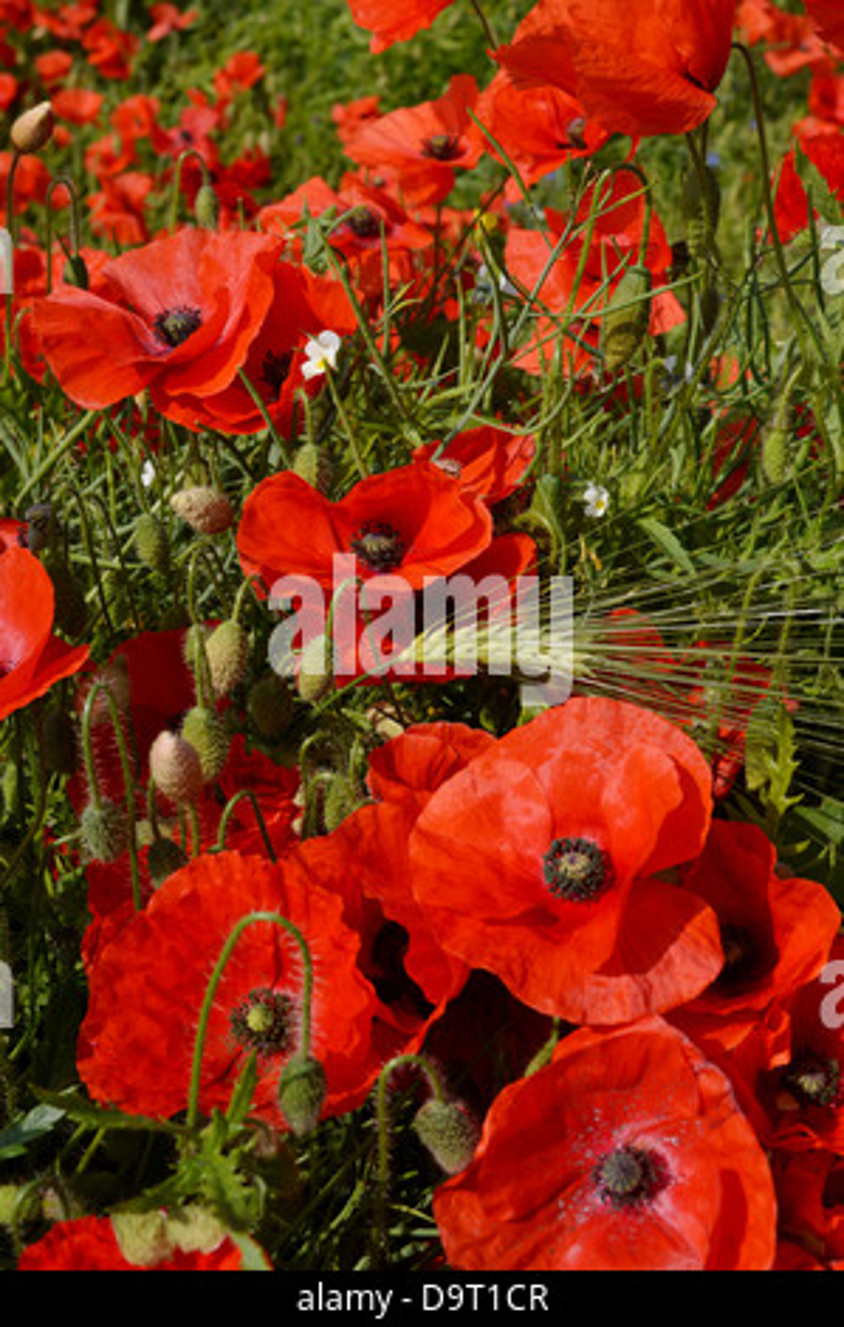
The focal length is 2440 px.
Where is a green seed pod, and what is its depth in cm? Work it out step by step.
Location: (625, 320)
Edge pixels: (611, 371), (642, 266)
Span in the image = √((642 - 611)² + (371 - 266)²) = 109 px
Real span ≈ 3.0 cm
Distance from the camera = focal length · real span / span in the image = 2440 · 3.0 / 109 = 67.2 cm
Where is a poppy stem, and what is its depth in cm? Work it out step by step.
Location: (388, 1130)
Edge pixels: (376, 1260), (410, 1054)
Span in the image = √((410 - 376)² + (1260 - 1054)²) = 209 px
Real span ≈ 4.3 cm
Distance from the camera = focal length · real span / span in the image = 2440 · 4.3 / 209 = 50.2 cm
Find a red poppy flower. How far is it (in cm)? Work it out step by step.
Location: (613, 1167)
Edge pixels: (436, 1192), (760, 1147)
Span in the image = √((760 - 436)² + (1192 - 1147)²) = 327 px
Real span ≈ 6.9 cm
Distance from the camera = focal length · real span / span in the image = 2440 · 6.9 / 327 = 51.5 cm
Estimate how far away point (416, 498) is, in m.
0.60
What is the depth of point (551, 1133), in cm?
52.4
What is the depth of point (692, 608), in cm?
64.1
